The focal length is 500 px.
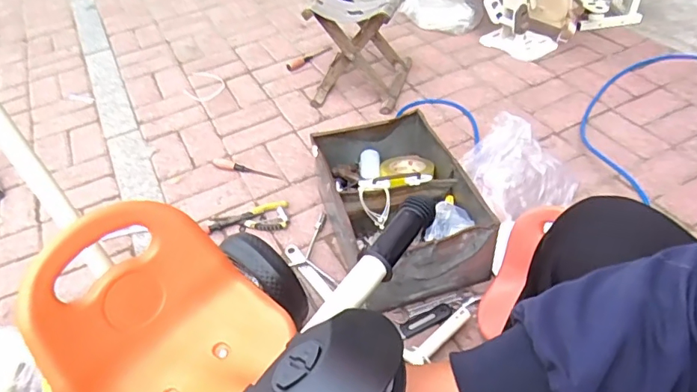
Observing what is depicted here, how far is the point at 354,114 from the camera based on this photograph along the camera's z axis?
1.444 meters

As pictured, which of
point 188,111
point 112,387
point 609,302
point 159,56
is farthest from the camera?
point 159,56

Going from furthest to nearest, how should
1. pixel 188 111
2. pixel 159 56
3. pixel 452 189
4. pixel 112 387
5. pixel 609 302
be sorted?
pixel 159 56, pixel 188 111, pixel 452 189, pixel 112 387, pixel 609 302

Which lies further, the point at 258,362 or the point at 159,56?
the point at 159,56

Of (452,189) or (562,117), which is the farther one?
(562,117)

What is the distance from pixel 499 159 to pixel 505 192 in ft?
0.255

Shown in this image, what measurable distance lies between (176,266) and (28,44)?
161.4 cm

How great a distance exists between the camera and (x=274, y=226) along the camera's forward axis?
115.3cm

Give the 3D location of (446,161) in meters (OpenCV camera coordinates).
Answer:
(0.212, -0.073, 1.074)

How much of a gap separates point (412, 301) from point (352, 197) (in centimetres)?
24.1

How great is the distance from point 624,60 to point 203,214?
4.204 feet

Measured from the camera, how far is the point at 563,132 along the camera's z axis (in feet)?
4.277

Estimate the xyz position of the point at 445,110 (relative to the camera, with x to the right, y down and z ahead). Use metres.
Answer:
(0.275, -0.243, 1.415)

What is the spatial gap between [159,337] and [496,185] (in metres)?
0.777

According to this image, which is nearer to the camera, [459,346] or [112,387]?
[112,387]

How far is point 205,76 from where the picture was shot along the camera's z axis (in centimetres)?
160.4

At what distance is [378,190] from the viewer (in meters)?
1.010

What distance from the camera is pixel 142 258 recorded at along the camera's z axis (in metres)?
0.582

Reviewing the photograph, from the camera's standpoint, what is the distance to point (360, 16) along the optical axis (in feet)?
4.556

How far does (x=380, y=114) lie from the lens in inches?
55.45

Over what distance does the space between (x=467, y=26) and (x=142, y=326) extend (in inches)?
57.74

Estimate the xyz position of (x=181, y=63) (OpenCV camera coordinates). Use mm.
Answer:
(-559, -442, 1671)

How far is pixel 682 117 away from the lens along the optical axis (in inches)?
50.41
